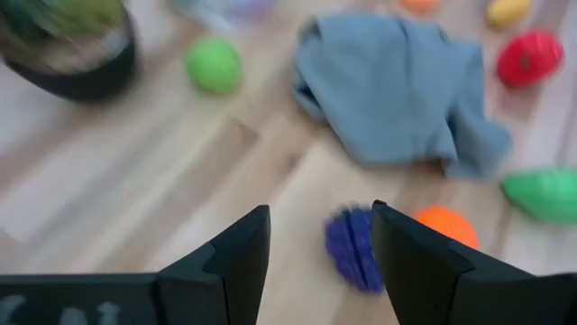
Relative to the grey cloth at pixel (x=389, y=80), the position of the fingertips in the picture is lower.
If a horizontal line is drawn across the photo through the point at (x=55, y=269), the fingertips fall above it.
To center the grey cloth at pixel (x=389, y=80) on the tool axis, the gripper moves 80mm right and 37mm up.
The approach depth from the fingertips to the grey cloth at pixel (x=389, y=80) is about 183mm.
